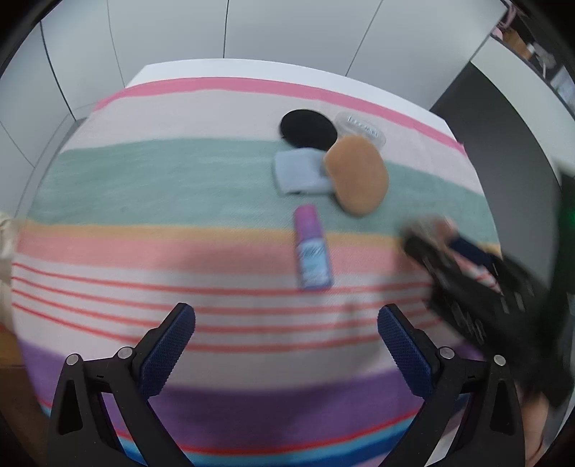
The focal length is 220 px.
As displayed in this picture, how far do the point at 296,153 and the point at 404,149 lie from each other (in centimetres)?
15.0

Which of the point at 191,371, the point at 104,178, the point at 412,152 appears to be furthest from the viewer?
the point at 412,152

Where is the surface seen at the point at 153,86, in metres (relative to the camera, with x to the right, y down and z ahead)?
(-0.163, -0.193, 0.185)

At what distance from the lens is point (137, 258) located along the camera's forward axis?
0.127 m

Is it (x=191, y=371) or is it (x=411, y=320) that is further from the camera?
(x=411, y=320)

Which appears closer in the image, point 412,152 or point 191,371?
point 191,371

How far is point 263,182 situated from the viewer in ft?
0.540

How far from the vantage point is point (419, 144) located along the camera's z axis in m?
0.236

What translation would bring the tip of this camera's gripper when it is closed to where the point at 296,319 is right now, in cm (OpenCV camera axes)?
(0.7, 1.5, 0.6)

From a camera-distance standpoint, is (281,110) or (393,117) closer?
(281,110)

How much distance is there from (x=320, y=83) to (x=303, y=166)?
0.561 ft

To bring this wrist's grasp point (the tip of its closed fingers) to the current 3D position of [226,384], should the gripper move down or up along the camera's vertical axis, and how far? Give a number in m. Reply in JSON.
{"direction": "down", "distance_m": 0.054}

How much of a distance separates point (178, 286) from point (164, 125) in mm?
153

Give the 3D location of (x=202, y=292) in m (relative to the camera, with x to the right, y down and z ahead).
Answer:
(-0.052, 0.031, 0.130)

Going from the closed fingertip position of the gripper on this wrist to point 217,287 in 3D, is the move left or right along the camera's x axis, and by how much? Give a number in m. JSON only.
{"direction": "left", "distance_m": 0.043}

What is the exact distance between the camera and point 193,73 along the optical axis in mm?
202

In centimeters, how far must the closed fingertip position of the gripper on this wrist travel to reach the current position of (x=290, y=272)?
2.2

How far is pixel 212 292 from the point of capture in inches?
5.19

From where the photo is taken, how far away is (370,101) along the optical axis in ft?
0.805

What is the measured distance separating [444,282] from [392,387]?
99mm

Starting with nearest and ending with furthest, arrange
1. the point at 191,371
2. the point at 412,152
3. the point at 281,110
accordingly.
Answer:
the point at 191,371, the point at 281,110, the point at 412,152

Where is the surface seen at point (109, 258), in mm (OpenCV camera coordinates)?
(-127, 11, 121)

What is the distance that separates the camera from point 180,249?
5.34 inches

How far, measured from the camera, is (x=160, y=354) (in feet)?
0.229

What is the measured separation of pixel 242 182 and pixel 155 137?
0.333 feet

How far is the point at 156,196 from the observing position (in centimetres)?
14.3

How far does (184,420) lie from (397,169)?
28.9 centimetres
